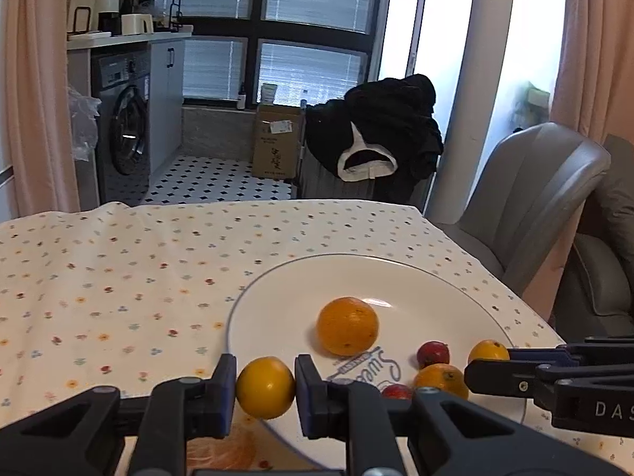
Operator: The yellow fruit at pixel (346, 326) less wide than 6 cm?
1. Yes 2. No
Robot: 1
Operator: Order the yellow fruit at pixel (346, 326) and the small orange at pixel (493, 350) by distance to the camera: which is closest?
1. the yellow fruit 2. the small orange
Robot: 2
